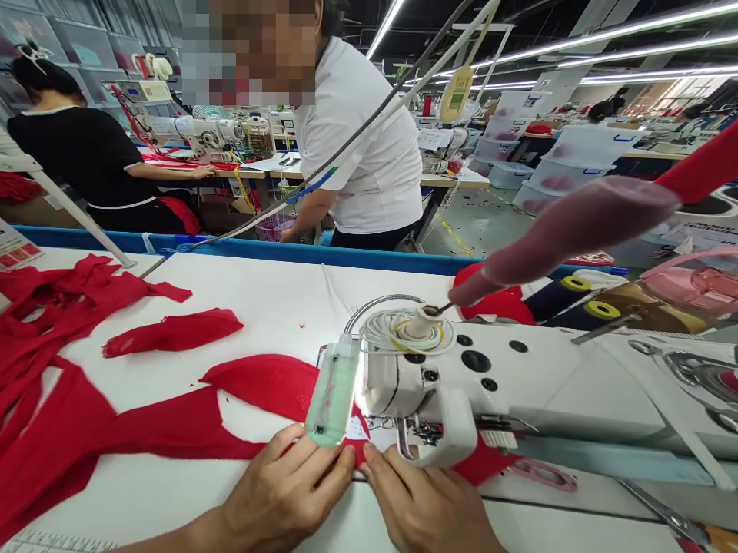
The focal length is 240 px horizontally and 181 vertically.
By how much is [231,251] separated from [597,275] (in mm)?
857

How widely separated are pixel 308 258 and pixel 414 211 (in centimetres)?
36.2

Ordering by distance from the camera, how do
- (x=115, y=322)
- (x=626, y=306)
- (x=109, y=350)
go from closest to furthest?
(x=109, y=350), (x=115, y=322), (x=626, y=306)

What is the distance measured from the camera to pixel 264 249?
63.5cm

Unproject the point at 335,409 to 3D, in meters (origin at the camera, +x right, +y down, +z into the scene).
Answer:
(-0.023, 0.115, 0.156)

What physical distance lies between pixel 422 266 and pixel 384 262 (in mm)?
98

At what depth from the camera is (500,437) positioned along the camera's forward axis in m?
0.140

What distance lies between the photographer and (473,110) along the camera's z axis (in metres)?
1.307

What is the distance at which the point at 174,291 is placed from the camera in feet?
1.306

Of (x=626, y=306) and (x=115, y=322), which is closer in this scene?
(x=115, y=322)

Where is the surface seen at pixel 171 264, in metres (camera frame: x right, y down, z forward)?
(-0.443, -0.035, 0.475)

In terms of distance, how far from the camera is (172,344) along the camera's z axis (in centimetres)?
29.8

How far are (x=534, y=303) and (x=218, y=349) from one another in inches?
21.13

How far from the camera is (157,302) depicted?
377 millimetres

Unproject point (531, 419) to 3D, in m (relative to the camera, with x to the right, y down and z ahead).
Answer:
(0.086, 0.103, 0.151)

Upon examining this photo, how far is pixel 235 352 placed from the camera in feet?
1.092

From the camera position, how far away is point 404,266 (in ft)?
2.233

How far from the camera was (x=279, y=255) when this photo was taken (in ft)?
2.139

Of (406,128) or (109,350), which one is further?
(406,128)

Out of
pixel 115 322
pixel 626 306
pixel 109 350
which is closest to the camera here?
pixel 109 350

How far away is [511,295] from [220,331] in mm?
476

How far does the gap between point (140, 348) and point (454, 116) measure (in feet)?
5.727
